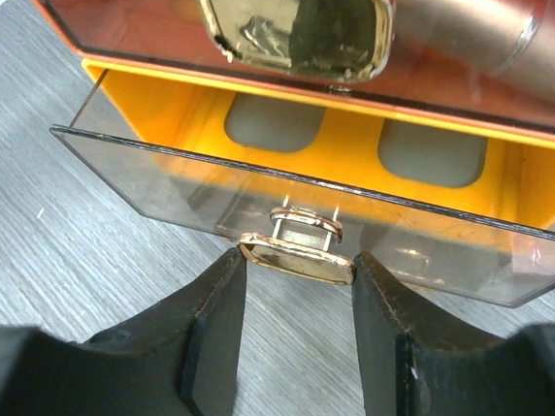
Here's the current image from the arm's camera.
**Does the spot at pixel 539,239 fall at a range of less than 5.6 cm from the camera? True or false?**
false

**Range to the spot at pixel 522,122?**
9.9 cm

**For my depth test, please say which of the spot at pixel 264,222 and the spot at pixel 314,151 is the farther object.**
the spot at pixel 314,151

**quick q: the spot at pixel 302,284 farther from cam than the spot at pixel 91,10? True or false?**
true

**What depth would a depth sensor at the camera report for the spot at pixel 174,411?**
7.0 cm

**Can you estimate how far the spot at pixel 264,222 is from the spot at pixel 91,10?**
8.1 cm

